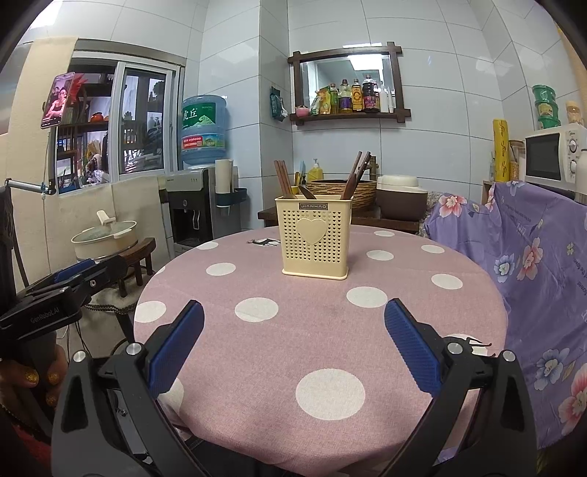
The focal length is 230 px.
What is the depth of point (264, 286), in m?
0.416
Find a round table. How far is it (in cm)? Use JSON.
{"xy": [294, 331], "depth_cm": 28.9}
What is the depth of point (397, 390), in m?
0.174
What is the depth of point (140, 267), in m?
0.600
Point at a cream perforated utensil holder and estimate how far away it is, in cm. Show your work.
Pixel: (314, 241)
Edges: (280, 234), (348, 238)
Size in the image = sqrt((348 - 280)^2 + (238 - 234)^2) = 68 px
Real size ≈ 13.1 cm
Distance = focal length * real size / size in the image = 230 * 13.1 / 68 = 44.3 cm
